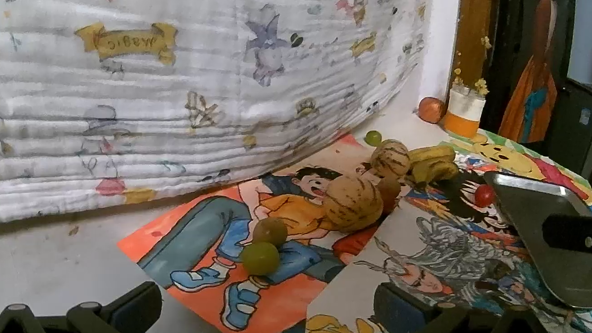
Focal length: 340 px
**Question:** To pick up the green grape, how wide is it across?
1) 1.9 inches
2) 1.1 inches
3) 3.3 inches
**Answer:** 2

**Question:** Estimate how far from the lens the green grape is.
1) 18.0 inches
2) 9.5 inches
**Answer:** 2

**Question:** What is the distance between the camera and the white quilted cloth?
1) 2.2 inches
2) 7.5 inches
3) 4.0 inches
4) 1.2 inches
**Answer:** 2

